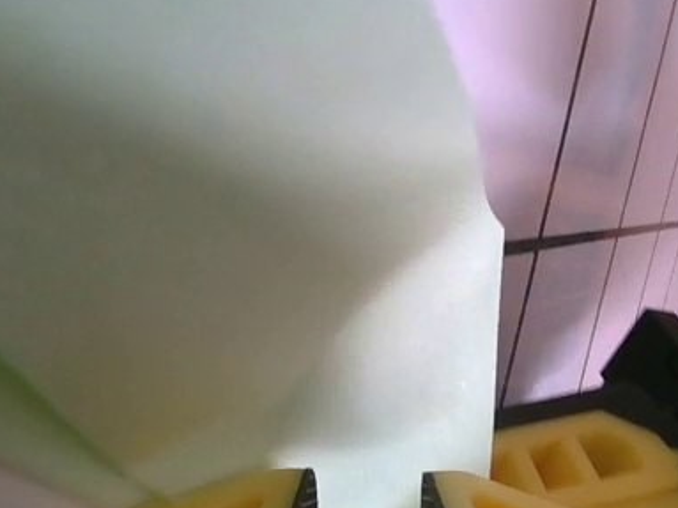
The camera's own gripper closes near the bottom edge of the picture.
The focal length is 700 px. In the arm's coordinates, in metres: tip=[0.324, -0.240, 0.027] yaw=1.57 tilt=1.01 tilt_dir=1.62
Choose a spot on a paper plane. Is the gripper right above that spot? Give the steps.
Paper plane: pixel (151, 137)
Spot straight below the gripper: (271, 456)
Error right in the picture ≈ -0.015 m
Error up in the picture ≈ 0.051 m
Picture right, in the arm's axes = (cos(yaw), sin(yaw)) = (cos(1.57), sin(1.57)) = (0.001, 1.000)
Picture up, in the arm's axes = (-sin(yaw), cos(yaw)) = (-1.000, 0.001)
Move = error right × picture right + error up × picture up = -0.015 × (0.001, 1.000) + 0.051 × (-1.000, 0.001) = (-0.051, -0.015) m
Target = tip + move = (0.324, -0.240) + (-0.051, -0.015) = (0.273, -0.255) m
Distance to move = √((-0.051)² + (-0.015)²) = 0.053 m
Lined up (within 0.02 m)? 0.053 ≥ 0.02, so no
